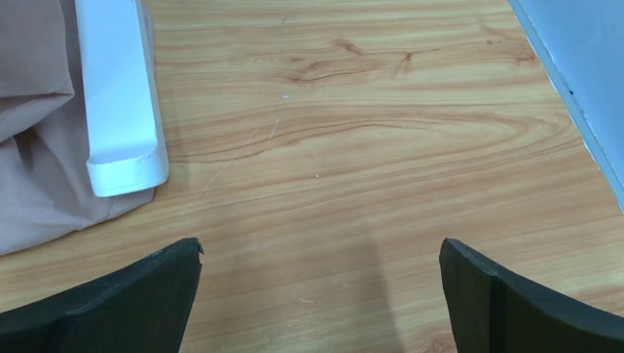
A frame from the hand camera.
the camera and the surface at 171,115 less than 14 cm apart?
Answer: no
Depth to the surface at 434,117, please. (in cm)
Answer: It's about 25.1 cm away.
Seen from the camera, which is farther off, the surface at 197,247 or the surface at 571,196?
Answer: The surface at 571,196 is further away.
I'd like the distance from the camera to the surface at 454,152. (in cm)
Answer: Its depth is about 24.2 cm.
What distance separates the surface at 541,282 from the camera (cm)?
Answer: About 21.2 cm.
